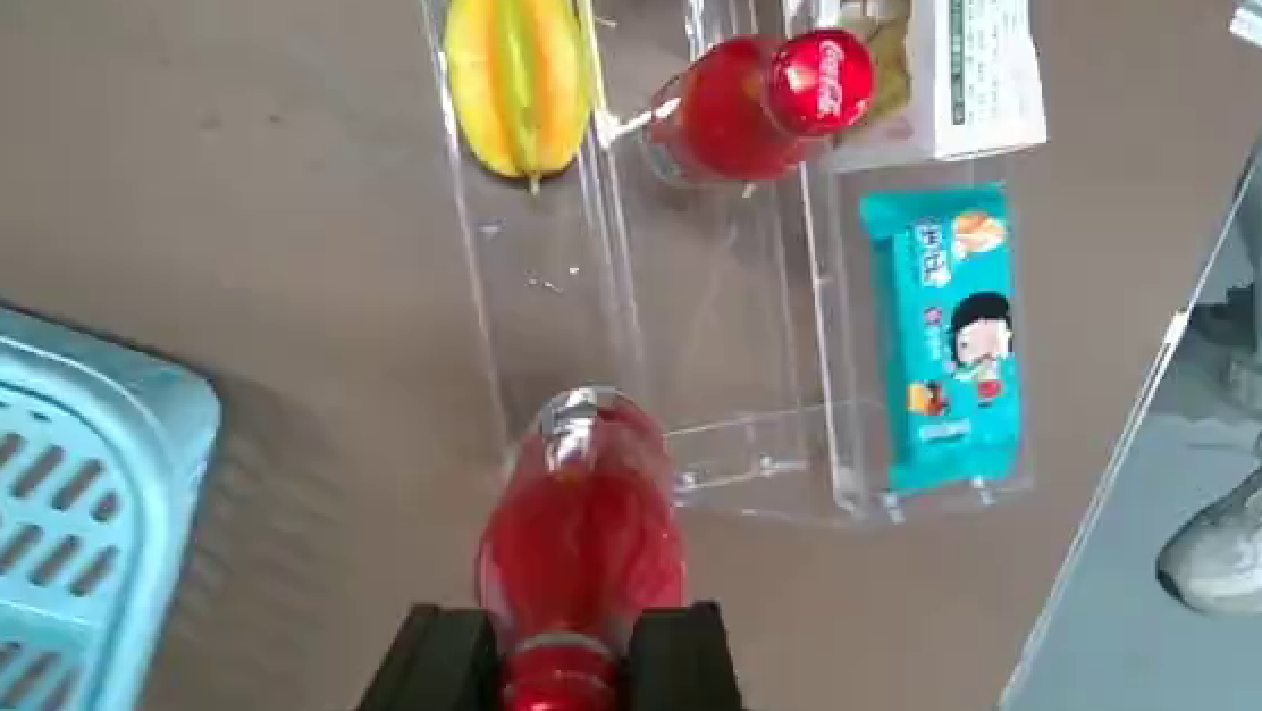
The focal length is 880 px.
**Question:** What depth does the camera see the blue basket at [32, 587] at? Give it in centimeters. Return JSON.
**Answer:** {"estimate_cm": 49.1}

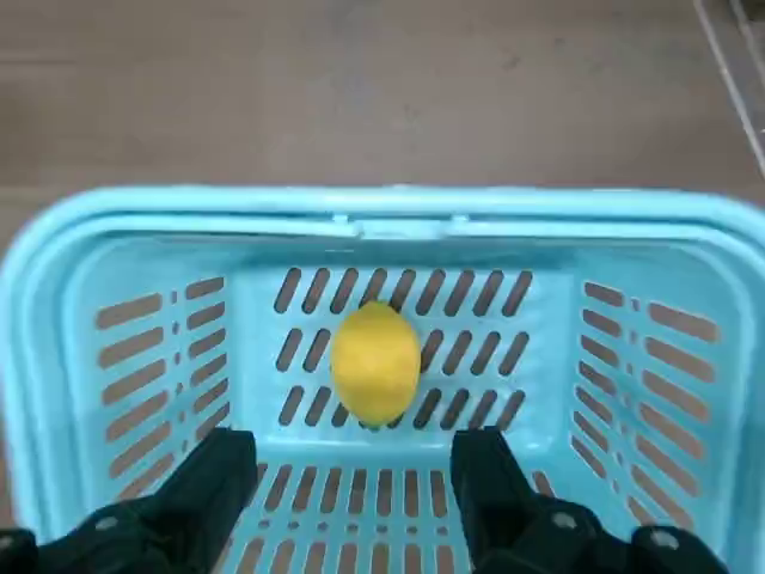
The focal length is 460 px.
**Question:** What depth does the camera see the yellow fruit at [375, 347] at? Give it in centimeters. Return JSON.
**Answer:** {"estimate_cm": 30.6}

